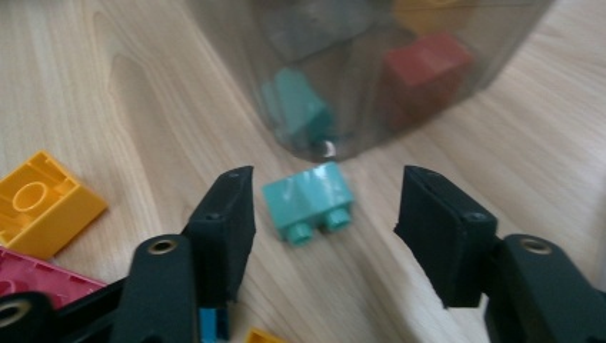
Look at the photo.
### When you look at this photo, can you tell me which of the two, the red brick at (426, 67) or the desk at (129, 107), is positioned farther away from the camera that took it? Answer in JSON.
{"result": "desk"}

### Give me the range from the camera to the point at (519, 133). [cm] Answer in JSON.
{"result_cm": 14.5}

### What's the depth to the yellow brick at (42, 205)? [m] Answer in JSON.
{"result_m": 0.121}

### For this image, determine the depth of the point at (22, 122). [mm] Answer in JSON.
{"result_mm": 175}

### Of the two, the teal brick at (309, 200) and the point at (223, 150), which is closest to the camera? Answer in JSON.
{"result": "teal brick at (309, 200)"}

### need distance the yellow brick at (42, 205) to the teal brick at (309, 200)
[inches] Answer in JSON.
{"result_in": 4.1}

